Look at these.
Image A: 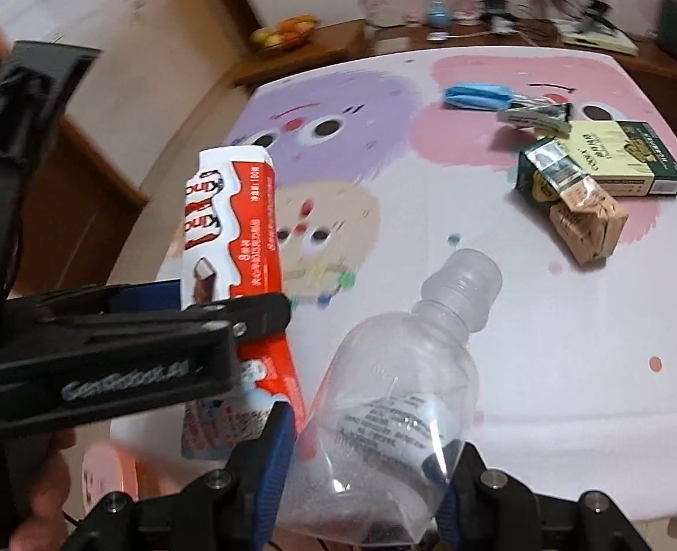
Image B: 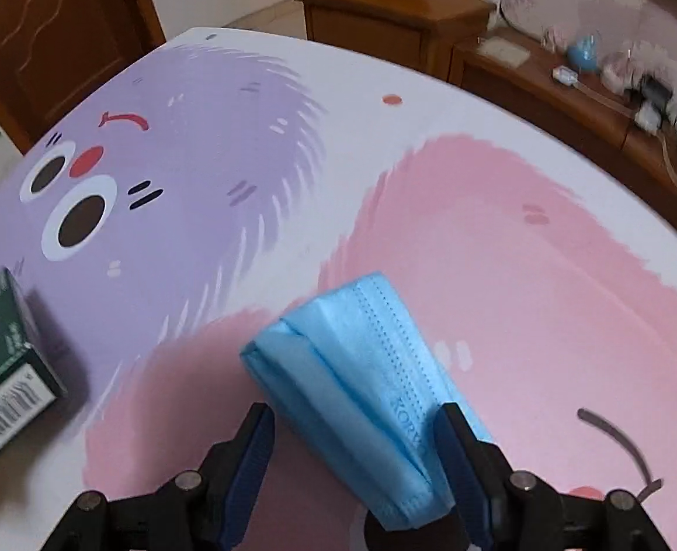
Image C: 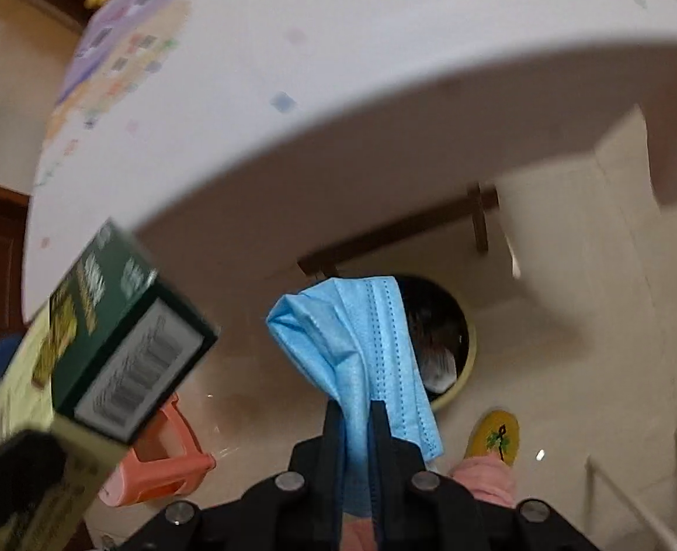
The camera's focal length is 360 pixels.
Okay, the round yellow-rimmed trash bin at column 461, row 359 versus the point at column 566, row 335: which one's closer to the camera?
Pretty sure it's the round yellow-rimmed trash bin at column 461, row 359.
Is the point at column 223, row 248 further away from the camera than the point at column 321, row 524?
yes
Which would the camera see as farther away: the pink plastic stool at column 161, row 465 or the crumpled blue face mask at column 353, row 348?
It's the pink plastic stool.
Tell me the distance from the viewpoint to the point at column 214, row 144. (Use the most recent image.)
The depth is 19.2 centimeters.
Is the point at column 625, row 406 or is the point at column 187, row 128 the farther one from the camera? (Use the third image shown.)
The point at column 625, row 406 is further away.
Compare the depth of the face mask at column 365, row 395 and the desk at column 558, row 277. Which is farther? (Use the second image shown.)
Looks like the desk.
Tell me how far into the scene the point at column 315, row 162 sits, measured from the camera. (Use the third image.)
The depth is 18.3 centimeters.
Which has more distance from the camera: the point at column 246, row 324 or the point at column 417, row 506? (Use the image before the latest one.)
The point at column 246, row 324 is farther.
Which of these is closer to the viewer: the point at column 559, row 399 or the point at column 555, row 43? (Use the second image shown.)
Closer: the point at column 559, row 399
